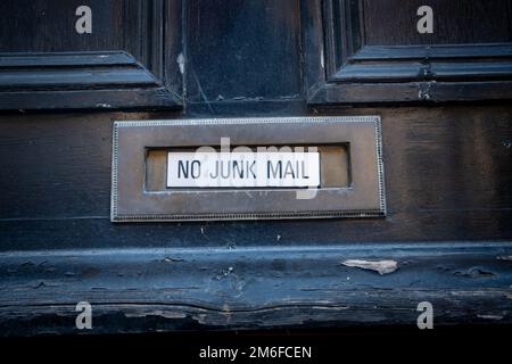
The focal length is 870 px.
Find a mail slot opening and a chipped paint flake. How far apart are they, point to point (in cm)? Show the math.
Mail slot opening: at (247, 166), depth ~ 96.2 cm
Chipped paint flake: at (373, 265), depth ~ 93.9 cm
Gap across the image ~ 17.3 cm
Depth gap = 96.2 - 93.9 = 2.3 cm
Straight-line distance = sqrt(gap across the image**2 + depth gap**2) = sqrt(17.3**2 + 2.3**2) = 17.5 cm
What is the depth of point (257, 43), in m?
1.00
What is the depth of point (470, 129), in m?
0.98
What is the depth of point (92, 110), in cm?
98.6
